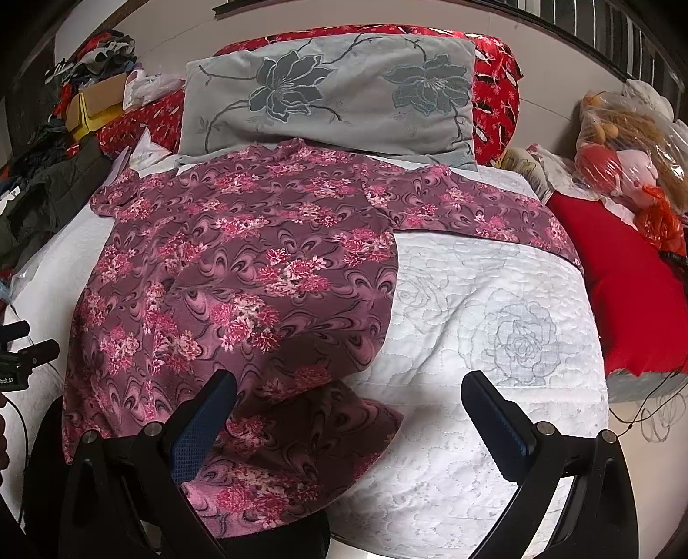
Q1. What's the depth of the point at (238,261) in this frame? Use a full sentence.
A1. In camera coordinates, the point at (238,261) has a depth of 248 mm.

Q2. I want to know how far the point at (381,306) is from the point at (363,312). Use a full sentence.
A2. The vector from the point at (381,306) to the point at (363,312) has a length of 19 mm.

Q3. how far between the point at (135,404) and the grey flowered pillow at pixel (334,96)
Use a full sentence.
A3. Going straight from the point at (135,404) to the grey flowered pillow at pixel (334,96) covers 519 mm.

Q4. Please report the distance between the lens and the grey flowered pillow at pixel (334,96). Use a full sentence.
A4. The distance between the lens and the grey flowered pillow at pixel (334,96) is 392 mm.

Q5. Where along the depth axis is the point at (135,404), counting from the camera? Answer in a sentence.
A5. The distance from the camera to the point at (135,404) comes out to 172 mm.

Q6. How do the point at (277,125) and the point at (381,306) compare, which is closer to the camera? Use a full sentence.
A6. Weighing the point at (277,125) against the point at (381,306) for camera distance, the nearer is the point at (381,306).

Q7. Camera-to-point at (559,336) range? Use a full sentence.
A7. Along the camera's viewing axis, the point at (559,336) is 192 mm out.

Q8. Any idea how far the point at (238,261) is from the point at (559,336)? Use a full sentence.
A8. The segment joining the point at (238,261) and the point at (559,336) has a length of 323 mm.

